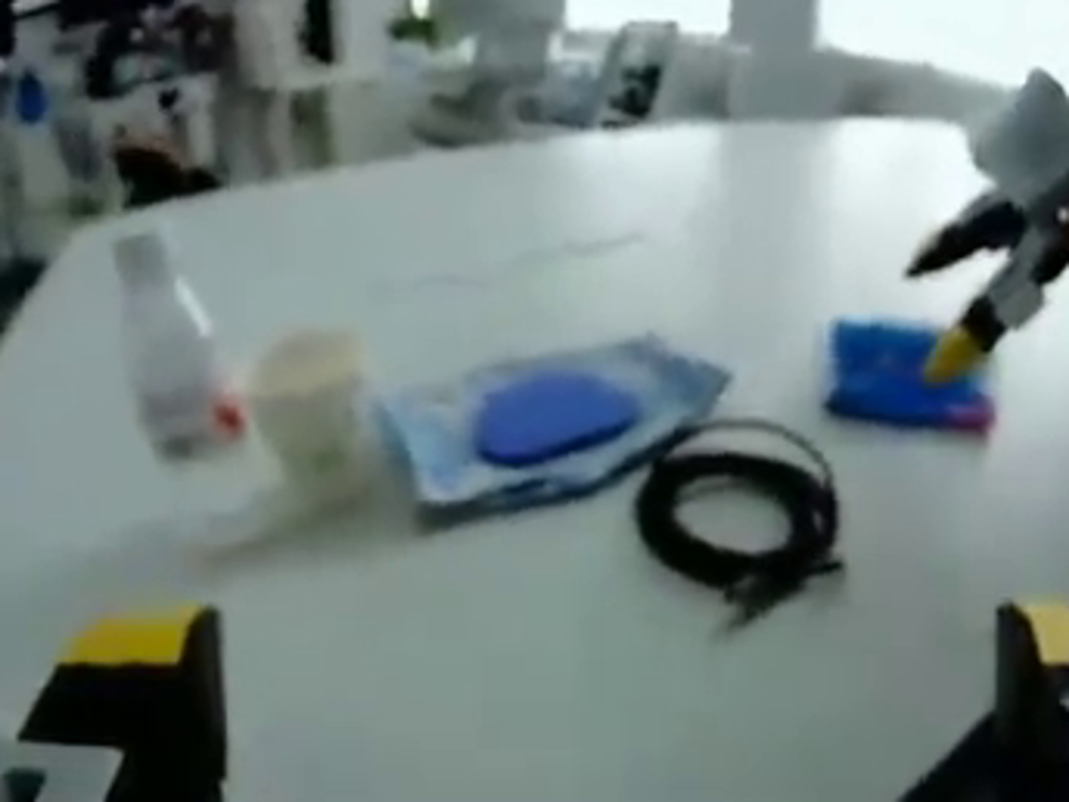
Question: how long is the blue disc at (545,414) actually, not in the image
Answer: 10.0 centimetres.

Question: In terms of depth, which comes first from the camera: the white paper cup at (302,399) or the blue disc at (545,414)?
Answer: The white paper cup.

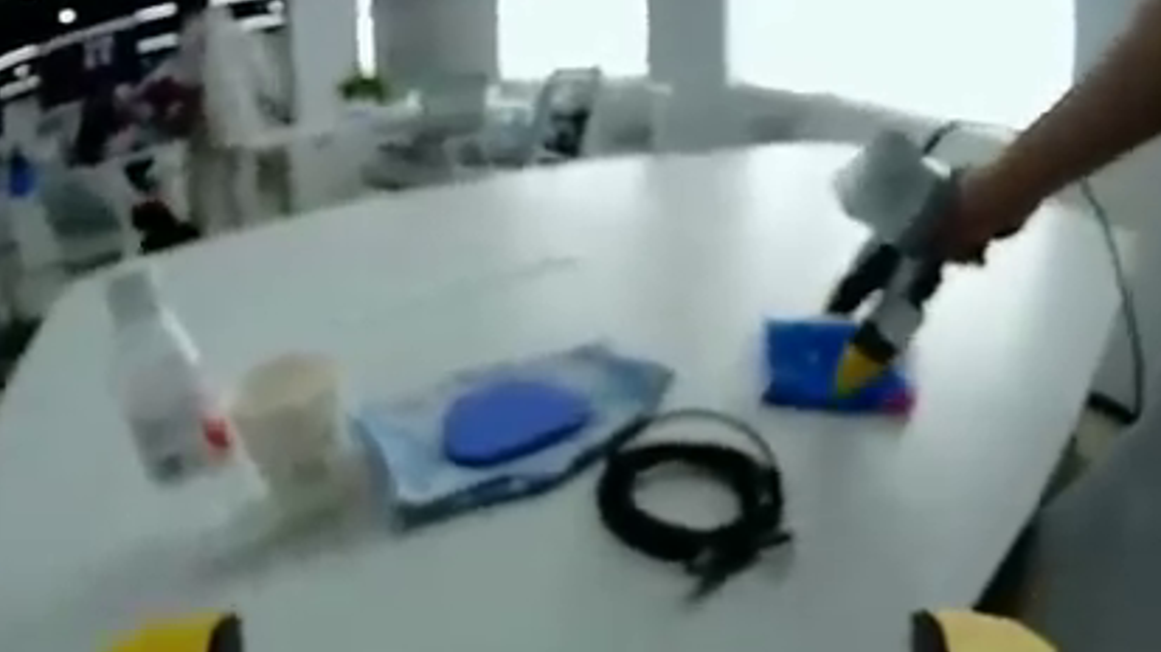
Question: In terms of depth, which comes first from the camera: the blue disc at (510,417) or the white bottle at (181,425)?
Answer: The white bottle.

